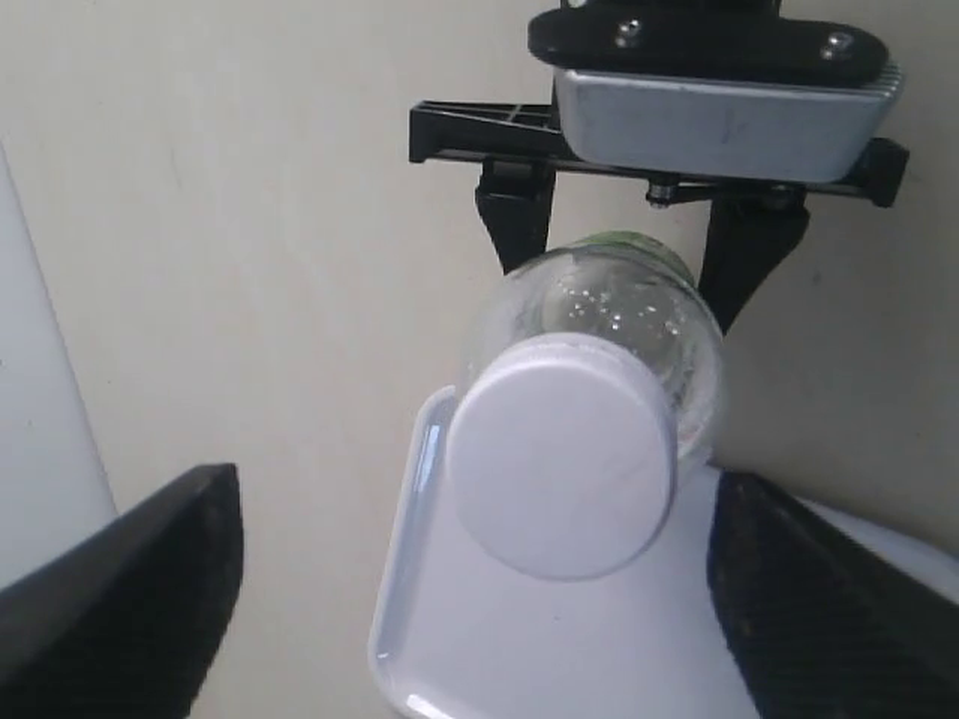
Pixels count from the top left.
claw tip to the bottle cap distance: 0.018 m
